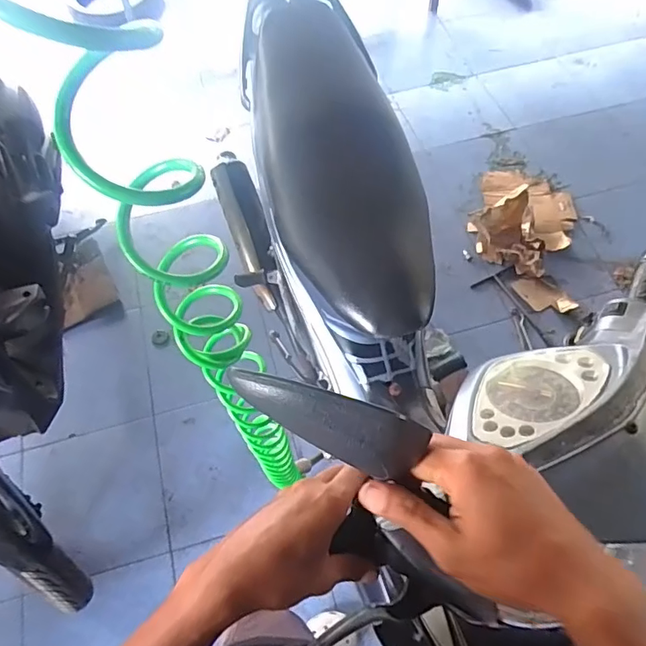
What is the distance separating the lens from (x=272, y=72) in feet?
3.349

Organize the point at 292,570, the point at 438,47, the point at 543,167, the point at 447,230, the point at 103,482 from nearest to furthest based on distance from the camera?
the point at 292,570, the point at 103,482, the point at 447,230, the point at 543,167, the point at 438,47

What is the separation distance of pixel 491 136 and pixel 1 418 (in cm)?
206.8

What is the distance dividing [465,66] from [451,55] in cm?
11.1

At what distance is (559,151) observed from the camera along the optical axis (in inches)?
82.93

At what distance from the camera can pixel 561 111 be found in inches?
87.90

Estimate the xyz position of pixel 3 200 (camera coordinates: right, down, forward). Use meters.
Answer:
(-0.828, -0.318, 1.283)

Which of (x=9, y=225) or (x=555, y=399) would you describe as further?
(x=9, y=225)

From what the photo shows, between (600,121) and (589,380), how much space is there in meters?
2.017

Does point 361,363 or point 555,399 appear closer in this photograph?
point 555,399

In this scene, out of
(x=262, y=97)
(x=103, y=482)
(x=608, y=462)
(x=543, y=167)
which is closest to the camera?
(x=608, y=462)

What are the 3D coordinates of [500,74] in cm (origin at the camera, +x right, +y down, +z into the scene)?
(83.0, -116.4, 234.7)

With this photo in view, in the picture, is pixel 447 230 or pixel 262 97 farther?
pixel 447 230

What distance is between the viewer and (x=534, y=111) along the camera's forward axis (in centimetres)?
223.7

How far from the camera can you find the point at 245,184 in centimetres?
144.2

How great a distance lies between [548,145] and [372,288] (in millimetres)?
1663

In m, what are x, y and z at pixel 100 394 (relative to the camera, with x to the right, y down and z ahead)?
(-0.763, 0.244, 1.699)

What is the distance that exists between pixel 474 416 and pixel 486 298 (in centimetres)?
136.8

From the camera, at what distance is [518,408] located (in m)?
0.468

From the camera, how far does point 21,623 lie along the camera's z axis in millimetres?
1387

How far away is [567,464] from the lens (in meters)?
0.390

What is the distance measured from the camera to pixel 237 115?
2.260 m

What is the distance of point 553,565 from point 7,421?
145.0 cm
